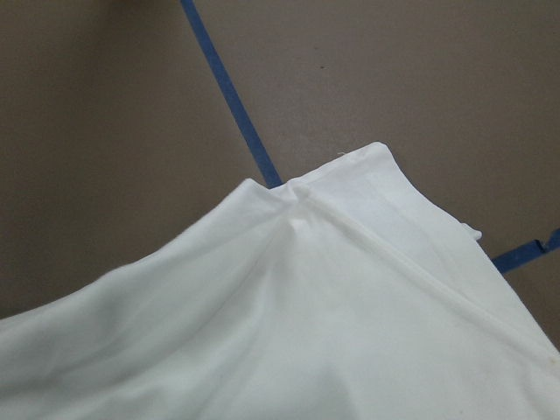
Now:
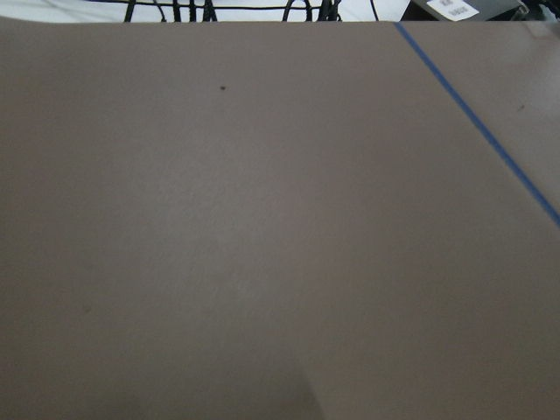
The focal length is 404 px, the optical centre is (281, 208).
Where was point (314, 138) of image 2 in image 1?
out of view
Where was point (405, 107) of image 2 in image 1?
out of view
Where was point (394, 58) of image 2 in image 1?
out of view
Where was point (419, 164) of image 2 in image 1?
out of view
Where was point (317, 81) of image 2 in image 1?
out of view
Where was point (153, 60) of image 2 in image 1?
out of view
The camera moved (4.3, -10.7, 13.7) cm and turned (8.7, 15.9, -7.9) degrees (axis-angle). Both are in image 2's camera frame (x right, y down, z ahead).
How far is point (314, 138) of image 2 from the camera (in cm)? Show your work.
Match in image 1: out of view, so can't triangulate
Estimated depth: about 29.3 cm
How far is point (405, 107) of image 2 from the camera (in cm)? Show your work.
Match in image 1: out of view, so can't triangulate
Estimated depth: about 34.4 cm
